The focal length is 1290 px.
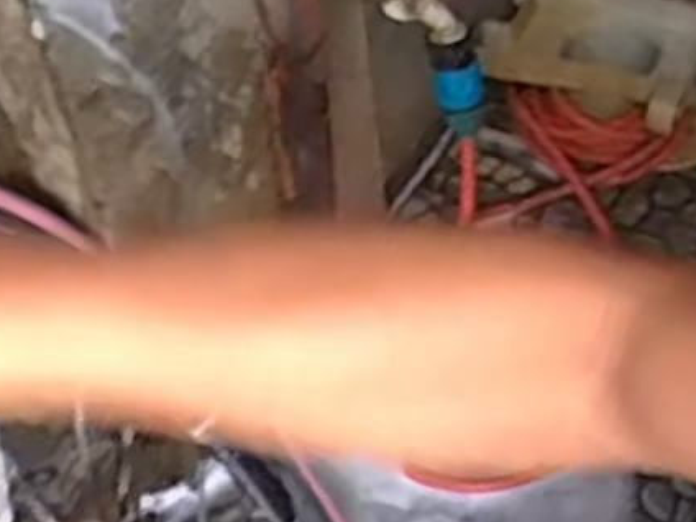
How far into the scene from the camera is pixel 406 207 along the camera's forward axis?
4.184 feet

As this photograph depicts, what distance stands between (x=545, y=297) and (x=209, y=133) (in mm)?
528

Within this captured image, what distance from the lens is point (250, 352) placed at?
16.73 inches

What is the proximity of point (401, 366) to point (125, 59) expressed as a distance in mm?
428

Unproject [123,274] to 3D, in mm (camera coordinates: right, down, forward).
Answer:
(-70, 4, 422)

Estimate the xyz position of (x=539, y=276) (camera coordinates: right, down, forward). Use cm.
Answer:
(6.2, 0.5, 41.3)

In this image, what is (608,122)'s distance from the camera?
1234 mm

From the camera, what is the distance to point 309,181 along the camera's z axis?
0.92 meters

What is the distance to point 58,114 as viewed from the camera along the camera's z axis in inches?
30.84

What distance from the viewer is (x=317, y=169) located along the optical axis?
914 mm

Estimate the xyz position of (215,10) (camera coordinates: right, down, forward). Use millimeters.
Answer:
(-86, -165, 854)

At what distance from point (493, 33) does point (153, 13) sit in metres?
0.55

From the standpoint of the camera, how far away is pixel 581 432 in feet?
1.40

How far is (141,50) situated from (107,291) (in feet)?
1.35

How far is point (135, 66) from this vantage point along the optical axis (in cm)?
80.4

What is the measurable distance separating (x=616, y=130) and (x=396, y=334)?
85.7cm

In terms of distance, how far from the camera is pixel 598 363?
1.347 feet
